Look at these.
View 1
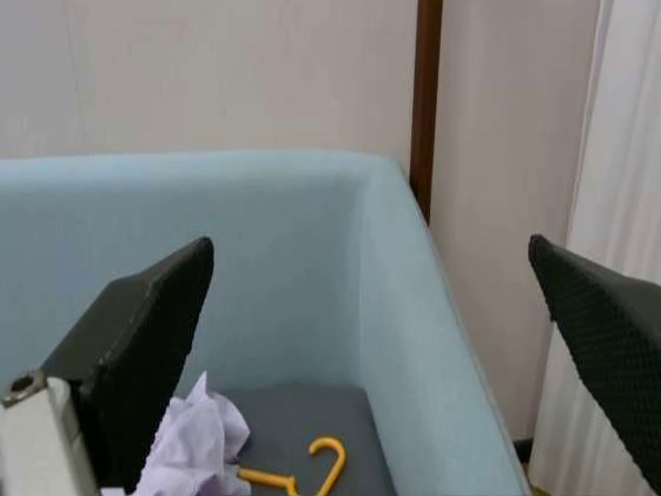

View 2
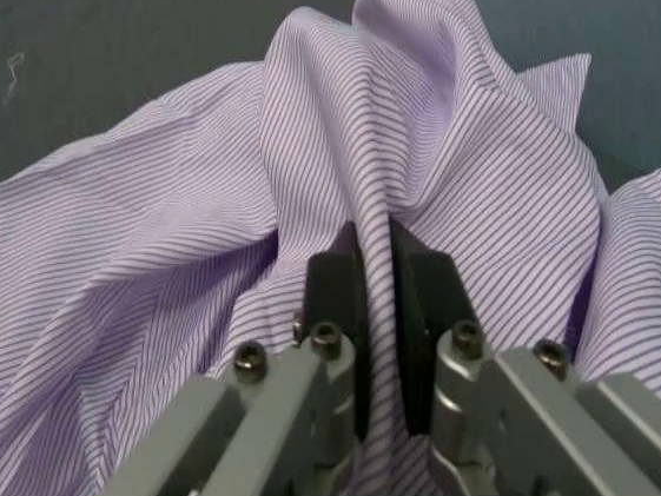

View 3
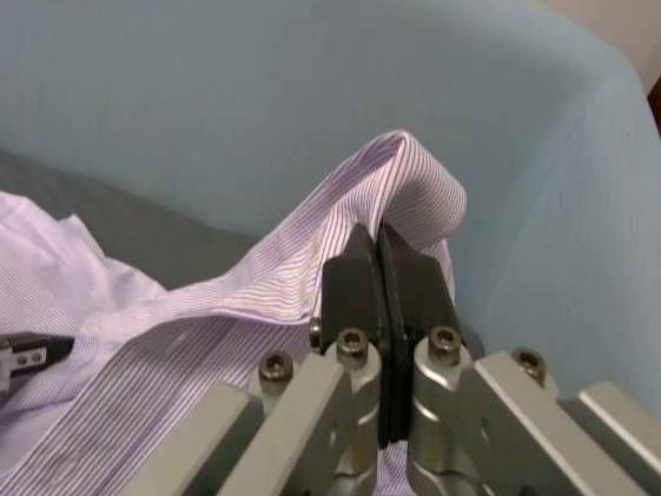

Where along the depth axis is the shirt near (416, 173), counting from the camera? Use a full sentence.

The camera sees the shirt near (416, 173) at a depth of 146 millimeters.

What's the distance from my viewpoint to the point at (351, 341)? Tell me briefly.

The point at (351, 341) sits 95 millimeters from the camera.

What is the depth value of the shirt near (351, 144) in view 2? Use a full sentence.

Looking through the camera, the shirt near (351, 144) in view 2 is about 138 millimeters away.

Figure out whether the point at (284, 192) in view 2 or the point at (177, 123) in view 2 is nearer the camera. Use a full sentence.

The nearer to the camera, of the point at (177, 123) in view 2 and the point at (284, 192) in view 2, is the point at (284, 192) in view 2.

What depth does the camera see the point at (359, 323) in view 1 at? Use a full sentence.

The distance between the camera and the point at (359, 323) in view 1 comes out to 786 millimeters.

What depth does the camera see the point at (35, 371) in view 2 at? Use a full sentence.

The point at (35, 371) in view 2 has a depth from the camera of 146 millimeters.

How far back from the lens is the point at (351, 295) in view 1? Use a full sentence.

Along the camera's viewing axis, the point at (351, 295) in view 1 is 781 millimeters out.

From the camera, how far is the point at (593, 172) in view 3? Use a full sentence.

The point at (593, 172) in view 3 appears at a camera distance of 455 millimeters.

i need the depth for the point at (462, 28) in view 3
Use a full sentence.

Relative to the camera, the point at (462, 28) in view 3 sits at a depth of 472 millimeters.

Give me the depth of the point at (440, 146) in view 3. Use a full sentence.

Looking through the camera, the point at (440, 146) in view 3 is about 536 millimeters away.

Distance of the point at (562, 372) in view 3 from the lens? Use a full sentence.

The point at (562, 372) in view 3 is at a depth of 441 millimeters.

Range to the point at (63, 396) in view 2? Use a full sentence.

The scene depth at the point at (63, 396) in view 2 is 152 millimeters.

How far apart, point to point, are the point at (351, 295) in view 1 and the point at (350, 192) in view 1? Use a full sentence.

Going straight from the point at (351, 295) in view 1 to the point at (350, 192) in view 1 covers 157 millimeters.

